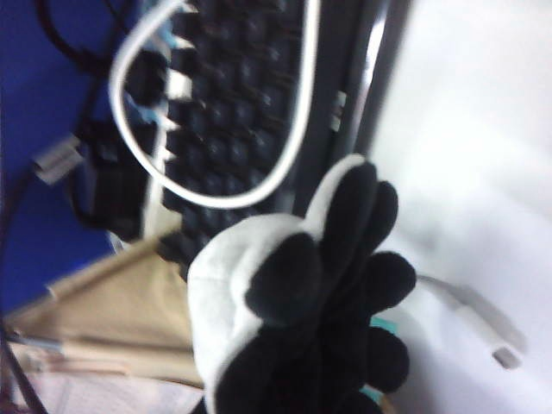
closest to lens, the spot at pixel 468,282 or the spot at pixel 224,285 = spot at pixel 224,285
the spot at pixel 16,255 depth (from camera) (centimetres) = 41.5
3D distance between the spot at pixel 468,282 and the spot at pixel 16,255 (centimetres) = 44.2
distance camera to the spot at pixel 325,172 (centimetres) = 17.2
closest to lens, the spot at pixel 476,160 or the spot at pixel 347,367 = spot at pixel 347,367
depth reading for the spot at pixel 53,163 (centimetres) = 24.6
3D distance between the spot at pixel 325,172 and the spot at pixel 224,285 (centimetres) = 8.7
